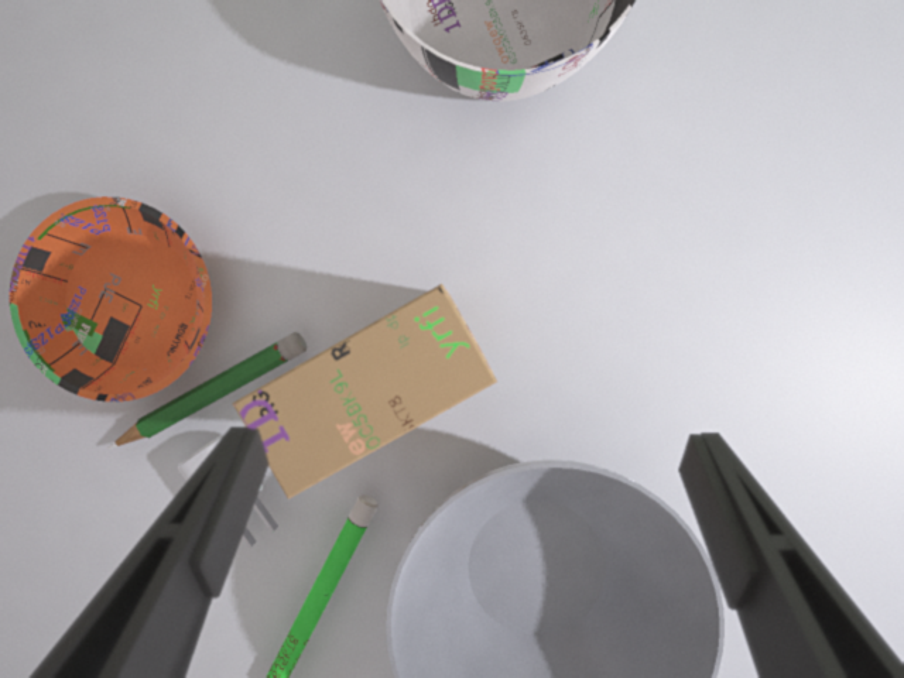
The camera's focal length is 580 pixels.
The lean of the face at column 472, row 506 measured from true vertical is 38 degrees.
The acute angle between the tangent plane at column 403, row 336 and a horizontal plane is 0 degrees.
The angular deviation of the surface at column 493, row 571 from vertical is 90 degrees.
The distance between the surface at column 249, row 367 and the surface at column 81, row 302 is 9 centimetres.
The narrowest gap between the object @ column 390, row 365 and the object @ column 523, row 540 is 4 centimetres.
